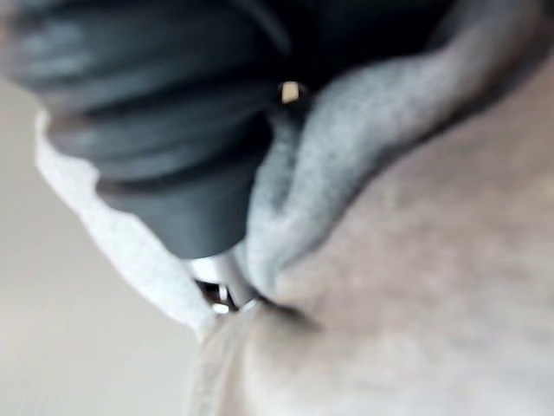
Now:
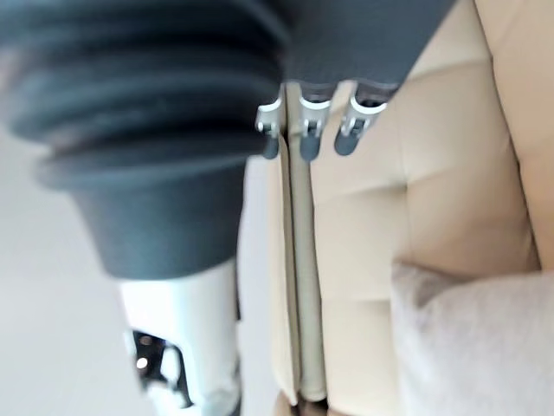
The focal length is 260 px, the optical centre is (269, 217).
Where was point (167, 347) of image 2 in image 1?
moved
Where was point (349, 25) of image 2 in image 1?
moved
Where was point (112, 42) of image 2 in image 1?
on the gripper
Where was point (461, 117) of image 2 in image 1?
hidden
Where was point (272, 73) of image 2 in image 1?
on the gripper
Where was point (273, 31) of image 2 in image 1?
on the gripper
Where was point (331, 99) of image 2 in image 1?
moved
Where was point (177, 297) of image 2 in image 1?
moved
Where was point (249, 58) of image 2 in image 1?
on the gripper
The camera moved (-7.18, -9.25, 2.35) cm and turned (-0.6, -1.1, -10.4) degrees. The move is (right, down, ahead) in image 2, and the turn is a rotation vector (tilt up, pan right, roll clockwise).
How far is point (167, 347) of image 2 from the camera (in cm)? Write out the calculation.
Match in image 1: it moved, so can't triangulate
Depth ≈ 11.1 cm
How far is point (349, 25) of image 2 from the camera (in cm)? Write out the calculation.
Match in image 1: it moved, so can't triangulate
Depth ≈ 6.5 cm
